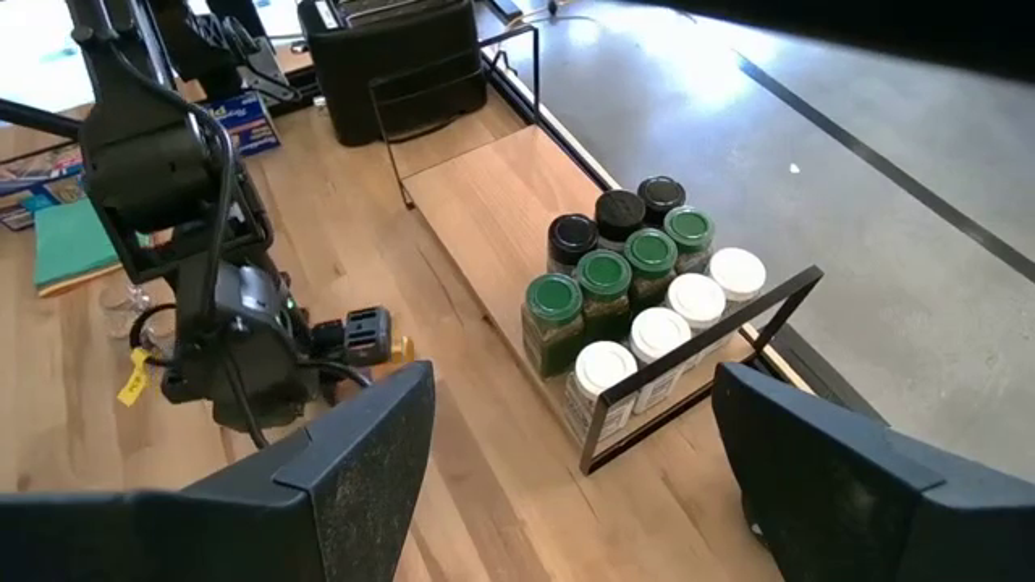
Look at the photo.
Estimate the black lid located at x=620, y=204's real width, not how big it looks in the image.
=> 4.2 cm
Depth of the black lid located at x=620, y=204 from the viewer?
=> 46.0 cm
